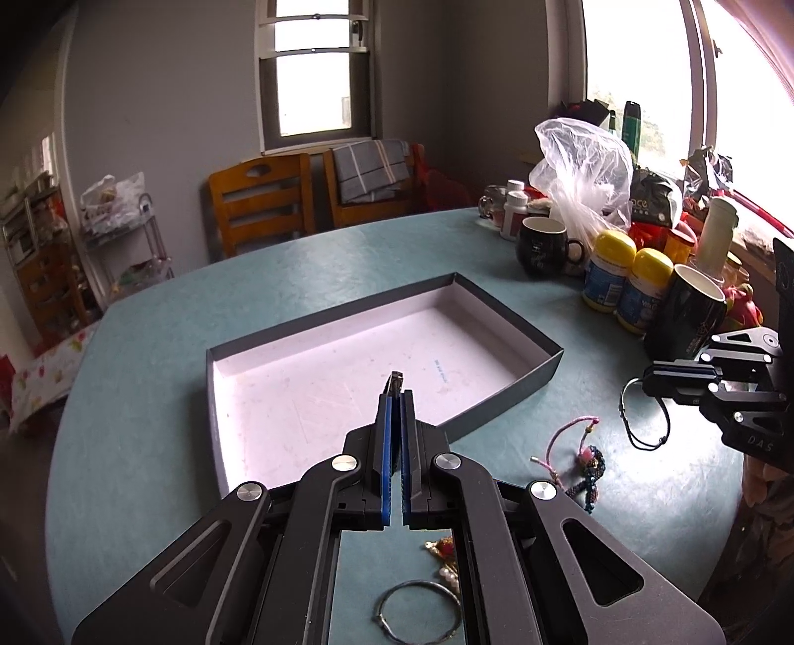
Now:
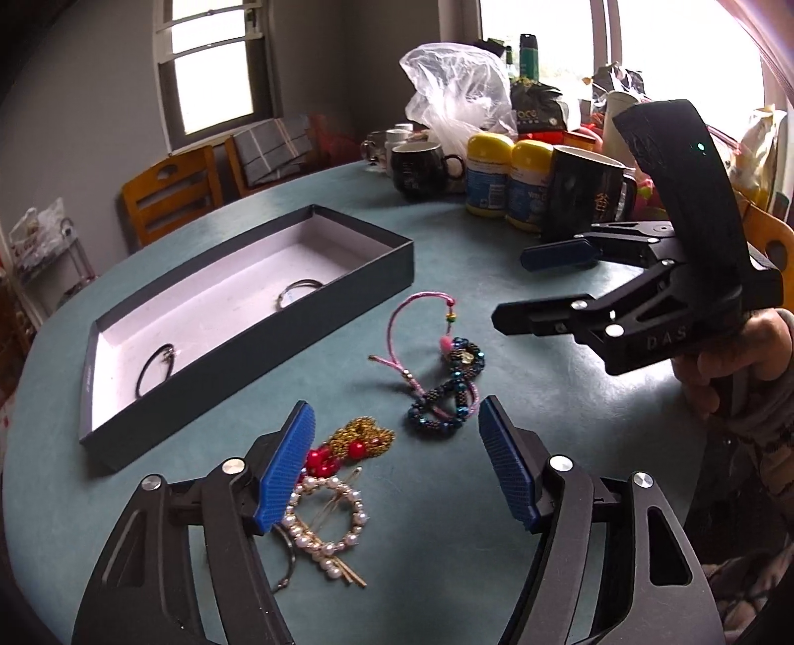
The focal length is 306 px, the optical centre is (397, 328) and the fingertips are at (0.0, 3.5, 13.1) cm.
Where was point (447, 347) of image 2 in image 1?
[587, 456]
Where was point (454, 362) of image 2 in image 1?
[590, 468]
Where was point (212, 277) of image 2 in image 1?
[347, 328]
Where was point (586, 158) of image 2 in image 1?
[700, 290]
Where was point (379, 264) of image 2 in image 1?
[539, 370]
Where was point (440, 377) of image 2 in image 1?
[573, 475]
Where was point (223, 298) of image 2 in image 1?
[365, 357]
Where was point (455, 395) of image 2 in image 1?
[587, 494]
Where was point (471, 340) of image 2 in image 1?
[597, 446]
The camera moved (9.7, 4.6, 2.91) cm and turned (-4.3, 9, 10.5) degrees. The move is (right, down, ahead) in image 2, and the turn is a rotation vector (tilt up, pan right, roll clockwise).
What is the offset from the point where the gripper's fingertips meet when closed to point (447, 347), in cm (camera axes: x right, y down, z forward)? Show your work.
In image 1: (587, 456)
Lens distortion: too large to triangulate
Depth ≈ 18.0 cm
Right of the camera = (x − centre x) × depth ÷ focal length = (447 − 397) × 18.0 ÷ 306 = 2.9 cm
Down from the camera = (y − centre y) × depth ÷ focal length = (347 − 328) × 18.0 ÷ 306 = 1.1 cm
From the fingertips = (right, down, depth) − fingertips = (2.9, 1.1, 18.0) − (0.0, 3.5, 13.1) = (2.9, -2.4, 4.9) cm
Between the fingers? no
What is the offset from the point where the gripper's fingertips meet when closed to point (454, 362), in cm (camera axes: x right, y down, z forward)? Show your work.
In image 1: (590, 468)
Lens distortion: too large to triangulate
Depth ≈ 17.9 cm
Right of the camera = (x − centre x) × depth ÷ focal length = (454 − 397) × 17.9 ÷ 306 = 3.3 cm
Down from the camera = (y − centre y) × depth ÷ focal length = (362 − 328) × 17.9 ÷ 306 = 2.0 cm
From the fingertips = (right, down, depth) − fingertips = (3.3, 2.0, 17.9) − (0.0, 3.5, 13.1) = (3.3, -1.5, 4.8) cm
Between the fingers? no
